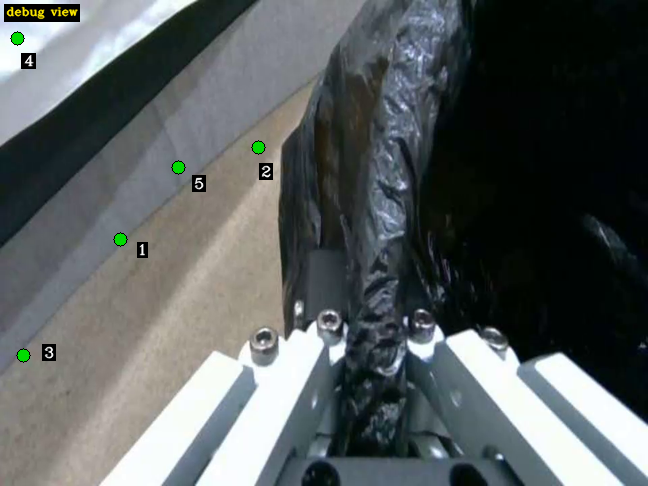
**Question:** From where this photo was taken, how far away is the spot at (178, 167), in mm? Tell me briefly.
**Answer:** The camera is 559 mm from the spot at (178, 167).

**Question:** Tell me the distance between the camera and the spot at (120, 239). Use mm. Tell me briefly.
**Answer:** Somewhere near 528 mm.

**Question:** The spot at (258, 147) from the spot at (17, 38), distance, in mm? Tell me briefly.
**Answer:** Roughly 419 mm in a straight line.

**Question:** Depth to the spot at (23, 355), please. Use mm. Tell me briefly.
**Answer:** Close to 458 mm.

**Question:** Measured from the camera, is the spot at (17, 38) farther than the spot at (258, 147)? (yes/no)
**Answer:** No.

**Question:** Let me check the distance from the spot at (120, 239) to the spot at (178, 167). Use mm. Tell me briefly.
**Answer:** I'd say 127 mm.

